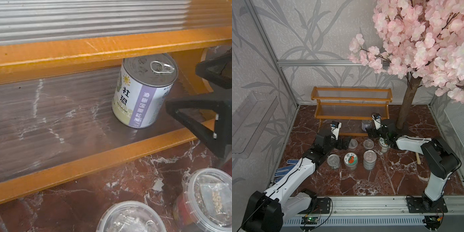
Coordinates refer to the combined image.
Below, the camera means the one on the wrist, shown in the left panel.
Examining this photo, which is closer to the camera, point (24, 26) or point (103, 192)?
point (24, 26)

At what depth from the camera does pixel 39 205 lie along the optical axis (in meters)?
0.262

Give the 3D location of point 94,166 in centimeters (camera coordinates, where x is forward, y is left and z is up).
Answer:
(27.9, 2.7, -6.0)

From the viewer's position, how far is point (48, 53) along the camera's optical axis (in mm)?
180

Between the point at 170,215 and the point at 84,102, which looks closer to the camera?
the point at 170,215

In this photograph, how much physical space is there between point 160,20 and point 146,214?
0.195m

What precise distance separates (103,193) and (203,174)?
12.5 centimetres

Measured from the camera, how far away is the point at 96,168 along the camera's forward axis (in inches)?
10.94

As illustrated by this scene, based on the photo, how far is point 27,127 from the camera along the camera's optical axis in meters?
0.316

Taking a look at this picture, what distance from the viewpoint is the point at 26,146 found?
300 millimetres

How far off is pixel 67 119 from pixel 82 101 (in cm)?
4.1

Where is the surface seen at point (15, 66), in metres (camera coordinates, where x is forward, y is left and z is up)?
(0.169, 0.075, 0.034)

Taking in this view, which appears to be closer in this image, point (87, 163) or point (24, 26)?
point (24, 26)

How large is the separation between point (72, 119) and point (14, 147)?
0.088 metres

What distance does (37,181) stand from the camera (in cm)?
25.5

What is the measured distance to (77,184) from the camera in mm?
286

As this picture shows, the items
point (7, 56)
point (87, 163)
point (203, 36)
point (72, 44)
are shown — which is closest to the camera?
point (7, 56)

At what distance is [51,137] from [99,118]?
78mm

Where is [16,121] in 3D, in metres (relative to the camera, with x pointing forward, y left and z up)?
(0.318, 0.141, -0.008)

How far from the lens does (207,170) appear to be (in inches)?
10.11

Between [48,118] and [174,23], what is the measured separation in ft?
0.681

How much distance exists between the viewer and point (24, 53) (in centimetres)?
17.4

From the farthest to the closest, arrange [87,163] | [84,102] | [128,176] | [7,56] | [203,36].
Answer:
[84,102] > [128,176] > [87,163] > [203,36] > [7,56]
